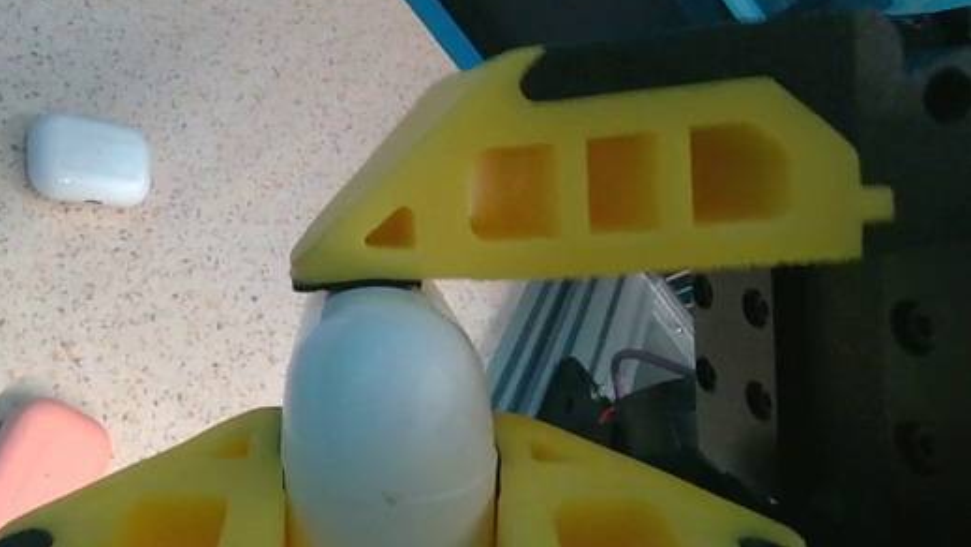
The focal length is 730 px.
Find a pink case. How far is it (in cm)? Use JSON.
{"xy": [28, 467], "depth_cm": 27.5}
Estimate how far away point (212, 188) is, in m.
0.418
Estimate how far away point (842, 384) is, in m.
0.107
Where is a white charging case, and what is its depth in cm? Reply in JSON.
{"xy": [88, 160], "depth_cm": 35.0}
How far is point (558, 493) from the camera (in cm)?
7.2
